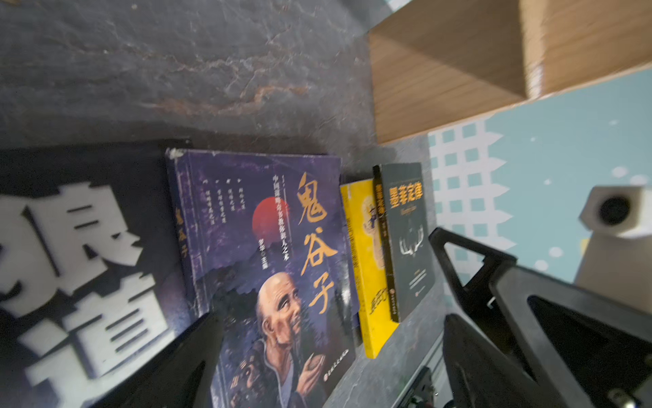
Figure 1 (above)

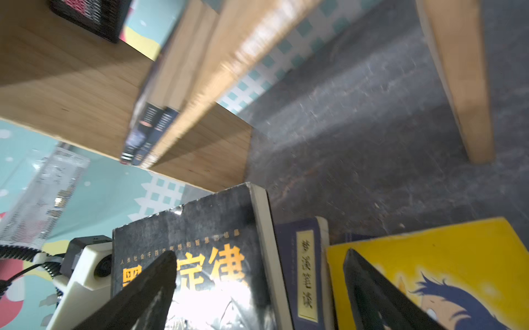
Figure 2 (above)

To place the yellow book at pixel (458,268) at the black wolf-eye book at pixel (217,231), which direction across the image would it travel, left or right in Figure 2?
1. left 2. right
1
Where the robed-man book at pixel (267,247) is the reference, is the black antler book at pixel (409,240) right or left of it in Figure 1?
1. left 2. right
2
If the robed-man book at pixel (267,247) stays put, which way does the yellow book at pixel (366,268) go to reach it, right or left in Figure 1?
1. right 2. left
2
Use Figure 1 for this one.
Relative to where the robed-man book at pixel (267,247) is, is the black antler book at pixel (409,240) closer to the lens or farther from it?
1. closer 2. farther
2
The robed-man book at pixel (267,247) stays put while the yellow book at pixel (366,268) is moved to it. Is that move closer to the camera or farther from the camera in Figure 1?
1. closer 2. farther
1
